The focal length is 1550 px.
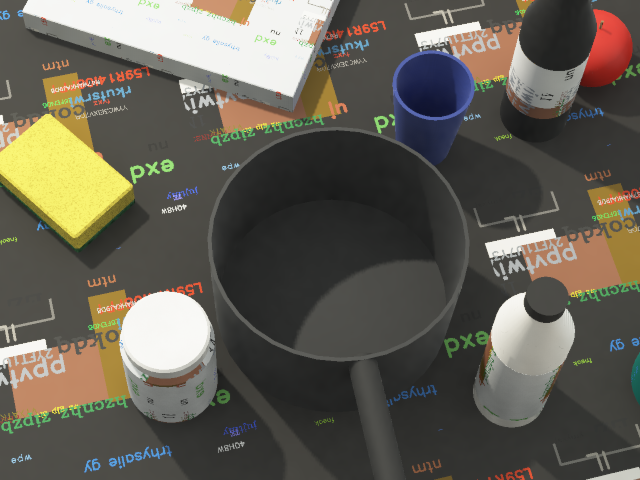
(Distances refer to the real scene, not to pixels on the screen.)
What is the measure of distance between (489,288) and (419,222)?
0.265ft

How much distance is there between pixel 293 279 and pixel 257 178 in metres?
0.097

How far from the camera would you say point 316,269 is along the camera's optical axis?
129.6cm

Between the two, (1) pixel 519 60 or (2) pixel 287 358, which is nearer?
(2) pixel 287 358

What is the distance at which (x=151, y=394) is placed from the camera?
1179mm

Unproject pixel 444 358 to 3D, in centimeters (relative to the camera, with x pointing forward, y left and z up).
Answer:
(126.8, -10.2, -9.7)

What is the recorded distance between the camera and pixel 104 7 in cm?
138.0

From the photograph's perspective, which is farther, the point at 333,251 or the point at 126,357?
the point at 333,251

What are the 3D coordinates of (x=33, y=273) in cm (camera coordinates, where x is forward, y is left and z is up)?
(129.0, 23.8, -2.8)

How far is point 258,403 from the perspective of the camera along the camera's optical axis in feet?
4.087

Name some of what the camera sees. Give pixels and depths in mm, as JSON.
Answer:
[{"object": "bottle", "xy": [524, 354], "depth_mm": 1122}, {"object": "pot", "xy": [338, 273], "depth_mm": 1295}]

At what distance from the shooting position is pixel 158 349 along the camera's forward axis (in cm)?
114.8

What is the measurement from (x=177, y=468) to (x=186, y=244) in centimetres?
19.6

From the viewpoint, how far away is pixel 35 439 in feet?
4.022

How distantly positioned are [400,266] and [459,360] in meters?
0.095

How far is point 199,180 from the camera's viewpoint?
1335 millimetres

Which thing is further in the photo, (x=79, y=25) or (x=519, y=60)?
(x=79, y=25)

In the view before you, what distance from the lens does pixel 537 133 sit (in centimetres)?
134.9
